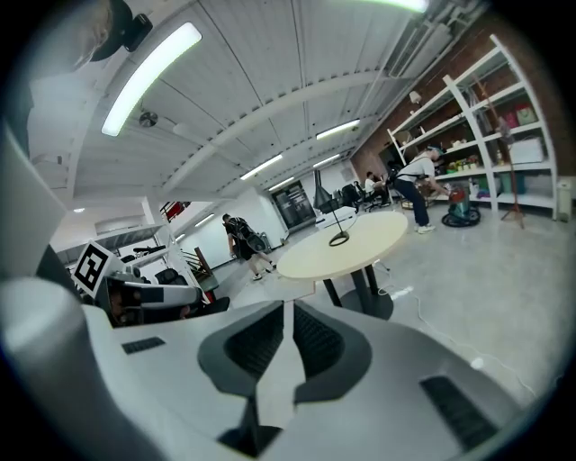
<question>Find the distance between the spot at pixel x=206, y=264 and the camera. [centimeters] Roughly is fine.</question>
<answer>Roughly 505 centimeters.</answer>
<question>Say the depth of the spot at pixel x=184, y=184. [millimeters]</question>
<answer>Maybe 2752 millimeters.</answer>
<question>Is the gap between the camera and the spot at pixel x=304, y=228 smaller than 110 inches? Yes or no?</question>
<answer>no</answer>
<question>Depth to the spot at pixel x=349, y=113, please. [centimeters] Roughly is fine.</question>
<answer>Depth: 276 centimeters.</answer>
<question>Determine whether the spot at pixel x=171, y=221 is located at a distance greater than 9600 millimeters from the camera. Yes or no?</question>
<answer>no</answer>
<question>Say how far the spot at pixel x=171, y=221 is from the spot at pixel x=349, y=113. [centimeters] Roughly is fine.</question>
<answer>I'd say 729 centimeters.</answer>
